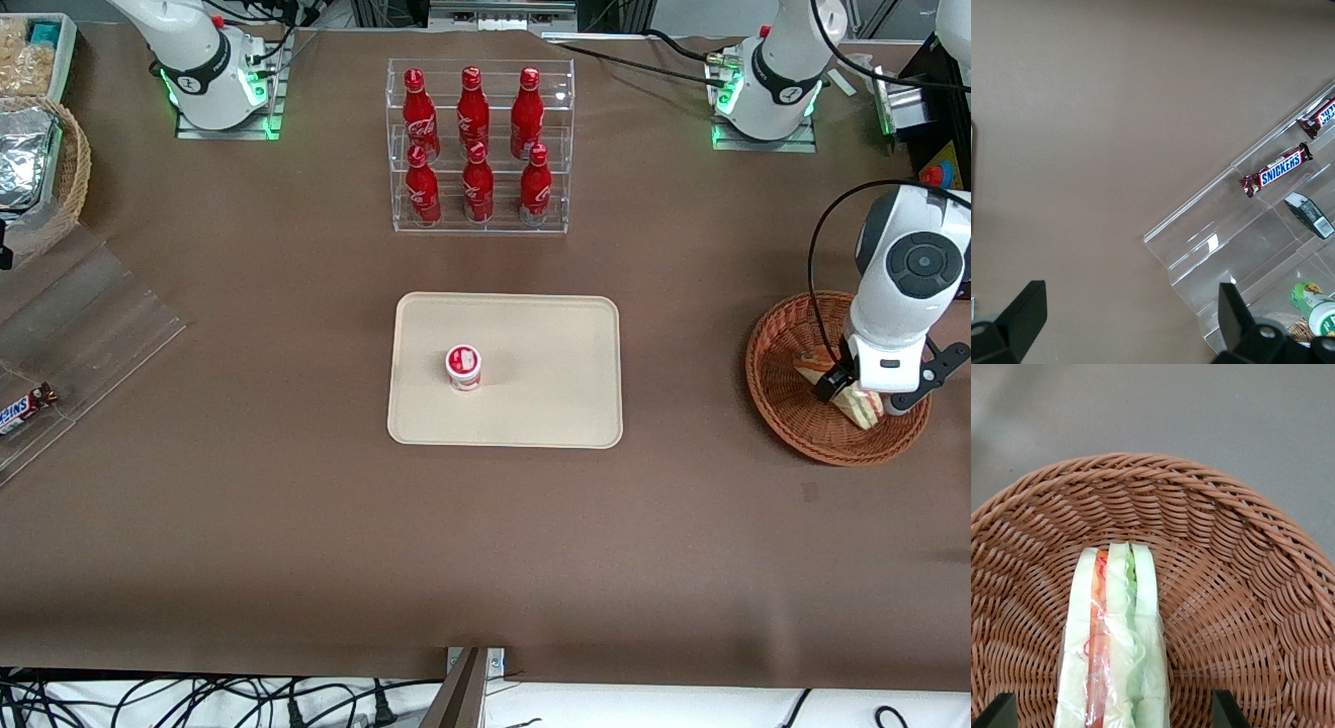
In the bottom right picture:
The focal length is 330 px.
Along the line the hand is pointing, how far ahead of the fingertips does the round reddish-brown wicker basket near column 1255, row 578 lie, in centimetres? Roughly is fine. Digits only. 6
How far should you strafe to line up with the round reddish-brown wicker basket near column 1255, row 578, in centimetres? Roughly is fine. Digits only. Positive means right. 9
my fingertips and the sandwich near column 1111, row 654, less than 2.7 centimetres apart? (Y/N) Y
